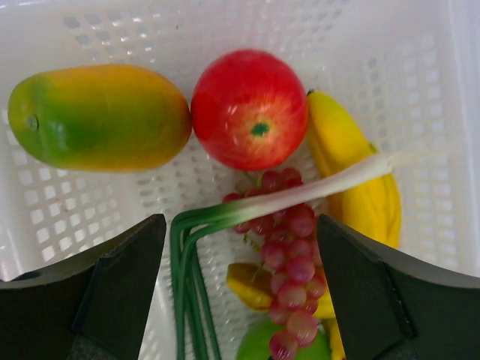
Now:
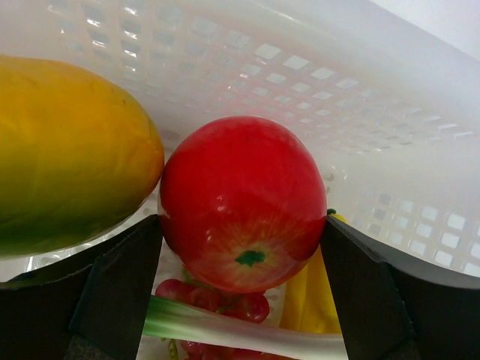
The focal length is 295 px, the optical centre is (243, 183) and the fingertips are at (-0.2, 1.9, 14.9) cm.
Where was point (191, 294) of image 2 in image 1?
[244, 195]
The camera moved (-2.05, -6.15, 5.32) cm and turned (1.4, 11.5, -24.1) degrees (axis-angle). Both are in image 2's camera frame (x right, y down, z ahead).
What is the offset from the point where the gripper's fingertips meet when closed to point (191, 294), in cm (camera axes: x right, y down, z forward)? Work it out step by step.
Same point in image 1: (244, 195)
Lens distortion: small
Without the rotation = (244, 195) rotated by (-1.4, -11.5, 24.1) degrees = (179, 189)
Parallax in y = 189 - 294 = -105 px
Pixels from centre = 189 - 183 = 6 px
Depth = (focal length * move down - pixels from centre * move ahead) / parallax = (295 * (-6.15) - 6 * 5.32) / (-105) = (-1814.25 - 31.92) / (-105) = -1846.17 / (-105) = 17.6 cm
Right of the camera = (x - centre x) * depth / focal length = (191 - 243) * 17.6 / 295 = -3.1 cm
Down from the camera = (y - centre y) * depth / focal length = (294 - 183) * 17.6 / 295 = 6.6 cm
From the fingertips = (right, down, depth) - fingertips = (-3.1, 6.6, 17.6) - (-0.2, 1.9, 14.9) = (-2.9, 4.7, 2.7) cm
Would closing now pinch that exact spot? no
